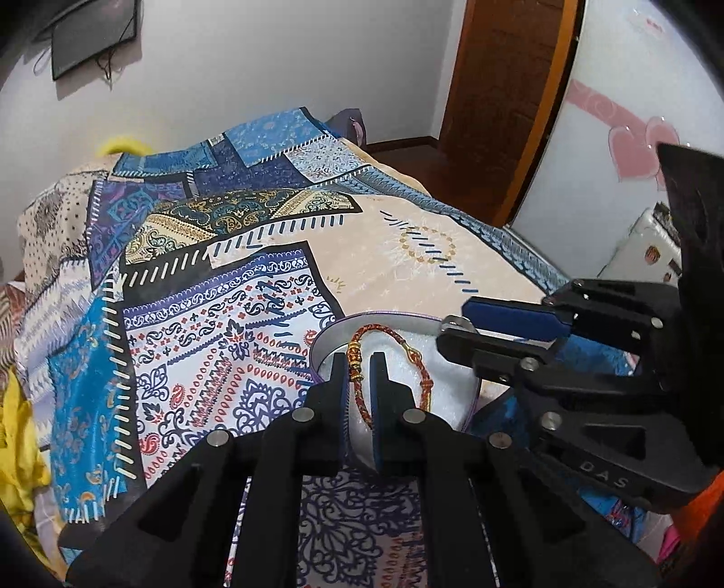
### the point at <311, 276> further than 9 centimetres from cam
Yep

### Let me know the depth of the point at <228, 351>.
16.6 centimetres

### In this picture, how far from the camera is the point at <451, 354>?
12.7 centimetres

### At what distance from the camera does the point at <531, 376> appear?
8.5 centimetres

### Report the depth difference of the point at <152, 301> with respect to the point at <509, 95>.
-104.9 centimetres

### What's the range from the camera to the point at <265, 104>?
106.6 centimetres

